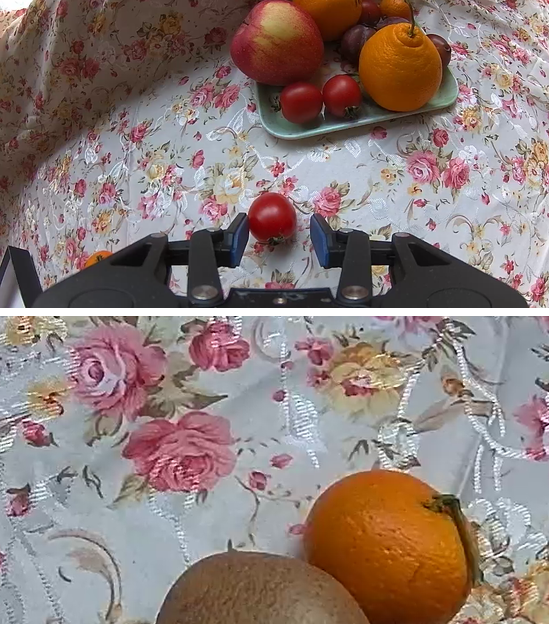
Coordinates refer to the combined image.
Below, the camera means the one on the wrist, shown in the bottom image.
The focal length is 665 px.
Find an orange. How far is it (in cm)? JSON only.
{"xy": [390, 553], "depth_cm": 14.5}
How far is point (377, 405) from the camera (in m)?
0.19
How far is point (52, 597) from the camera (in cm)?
16.6
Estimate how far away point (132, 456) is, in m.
0.18
